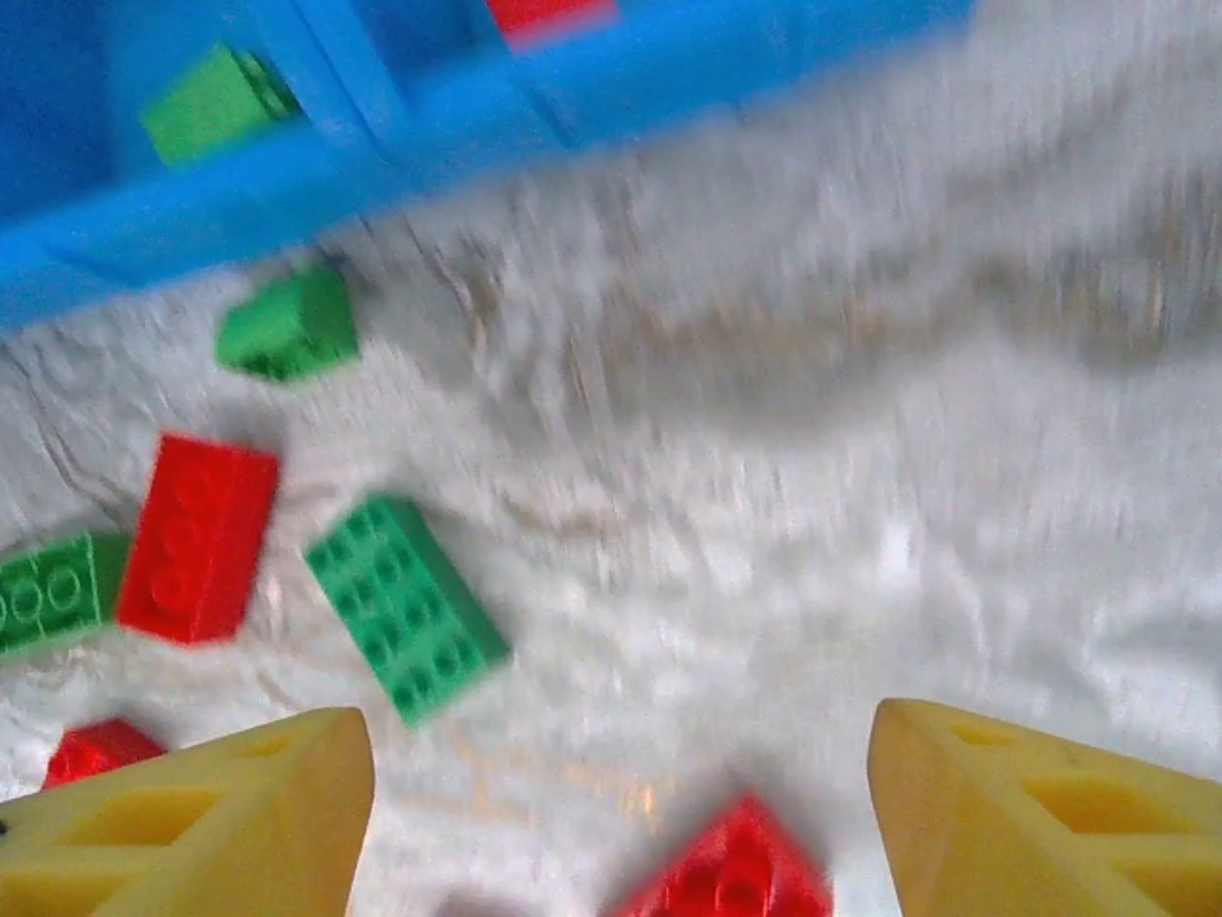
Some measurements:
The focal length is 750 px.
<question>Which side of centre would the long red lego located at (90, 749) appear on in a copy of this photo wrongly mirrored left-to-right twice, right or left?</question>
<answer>left</answer>
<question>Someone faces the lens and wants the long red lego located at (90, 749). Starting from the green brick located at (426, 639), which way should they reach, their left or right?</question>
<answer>right</answer>
